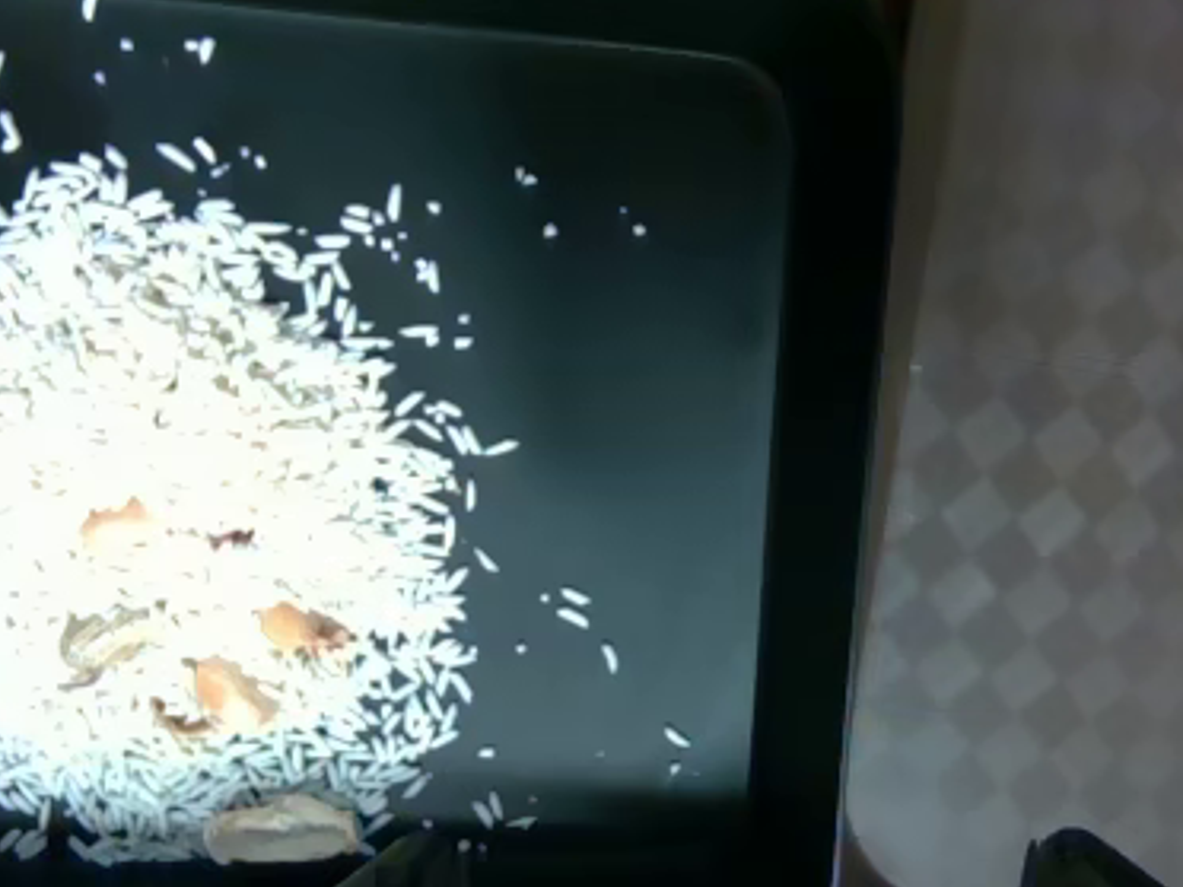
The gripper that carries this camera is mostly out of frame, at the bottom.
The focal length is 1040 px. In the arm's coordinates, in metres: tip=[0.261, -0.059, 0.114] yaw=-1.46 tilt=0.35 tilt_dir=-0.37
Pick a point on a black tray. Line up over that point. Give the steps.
Black tray: at (663, 71)
Going straight down, the gripper lands at: (636, 594)
Error right in the image ≈ 0.005 m
Error up in the image ≈ 0.102 m
Image right, in the arm's axes = (cos(yaw), sin(yaw)) = (cos(-1.46), sin(-1.46)) = (0.111, -0.994)
Image up, in the arm's axes = (-sin(yaw), cos(yaw)) = (0.994, 0.111)
Move = error right · image right + error up · image up = 0.005 · (0.111, -0.994) + 0.102 · (0.994, 0.111) = (0.102, 0.006) m
Goal = tip + move = (0.261, -0.059) + (0.102, 0.006) = (0.363, -0.053) m
Distance to move = √(0.102² + 0.006²) = 0.102 m
Lined up already (within 0.02 m)? 0.102 ≥ 0.02, so no
